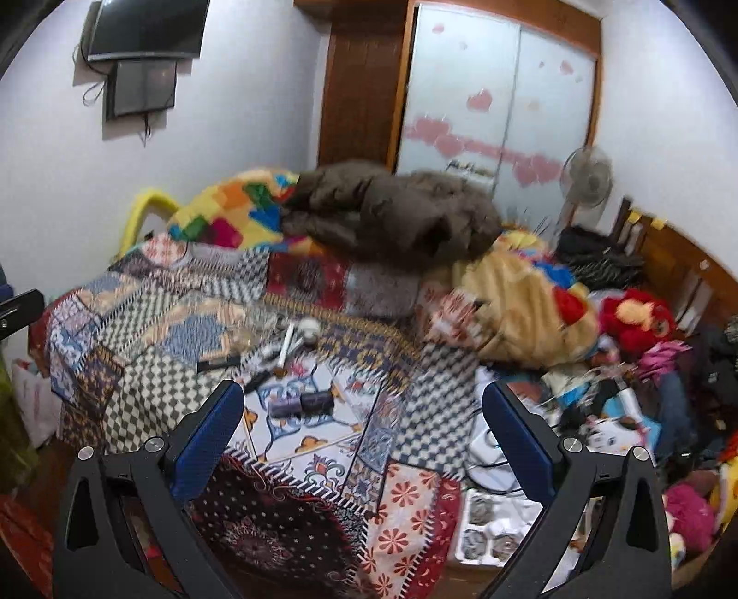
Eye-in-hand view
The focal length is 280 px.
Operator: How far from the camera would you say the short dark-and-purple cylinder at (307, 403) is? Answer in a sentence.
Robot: From the viewpoint of this photo, the short dark-and-purple cylinder at (307, 403) is 13.7 inches away.
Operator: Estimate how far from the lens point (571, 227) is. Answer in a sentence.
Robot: Point (571, 227) sits 40.8 inches from the camera.
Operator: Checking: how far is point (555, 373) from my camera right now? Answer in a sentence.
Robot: The distance between the lens and point (555, 373) is 22.5 inches.
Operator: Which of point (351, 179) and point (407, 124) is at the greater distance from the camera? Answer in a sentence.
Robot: Comparing how far point (351, 179) and point (407, 124) are from the camera, the farther is point (407, 124).
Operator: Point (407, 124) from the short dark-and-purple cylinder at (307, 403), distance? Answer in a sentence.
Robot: A string stretched from point (407, 124) to the short dark-and-purple cylinder at (307, 403) would measure 83.2 inches.
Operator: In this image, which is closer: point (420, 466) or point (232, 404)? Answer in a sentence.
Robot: In the depth comparison of point (420, 466) and point (232, 404), the closer one is point (232, 404).
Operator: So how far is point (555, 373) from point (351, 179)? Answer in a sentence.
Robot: The real-world distance between point (555, 373) and point (351, 179) is approximately 27.0 inches.
